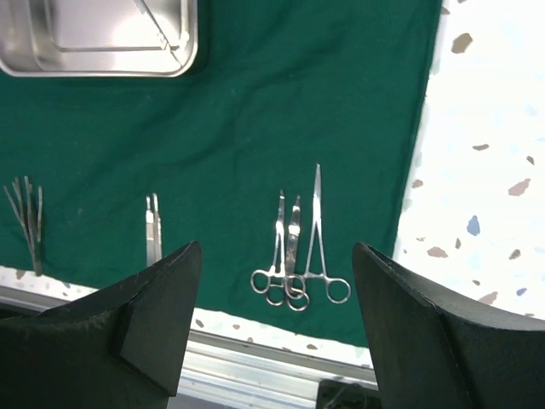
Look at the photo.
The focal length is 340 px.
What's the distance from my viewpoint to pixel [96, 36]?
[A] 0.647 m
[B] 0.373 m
[B] 0.373 m
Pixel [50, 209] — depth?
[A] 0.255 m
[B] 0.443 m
[B] 0.443 m
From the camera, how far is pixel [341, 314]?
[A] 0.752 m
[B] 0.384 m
[B] 0.384 m
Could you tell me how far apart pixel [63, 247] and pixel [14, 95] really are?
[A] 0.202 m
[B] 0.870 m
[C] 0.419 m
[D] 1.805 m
[A] 0.202 m
